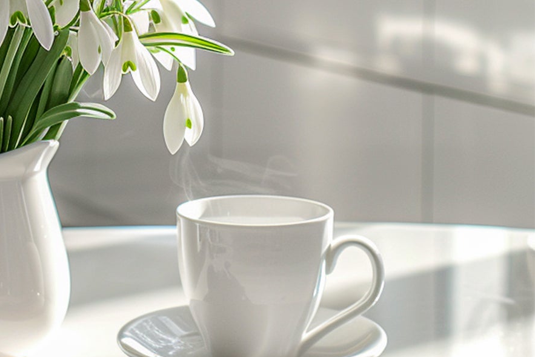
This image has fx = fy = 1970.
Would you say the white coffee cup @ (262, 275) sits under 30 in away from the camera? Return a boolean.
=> False
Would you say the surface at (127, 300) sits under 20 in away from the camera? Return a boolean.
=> False
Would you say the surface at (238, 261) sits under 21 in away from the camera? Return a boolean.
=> False
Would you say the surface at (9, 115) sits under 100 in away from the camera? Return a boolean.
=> True
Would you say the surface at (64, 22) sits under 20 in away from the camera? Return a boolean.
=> False
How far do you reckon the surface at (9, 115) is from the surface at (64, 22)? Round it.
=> About 7 cm.
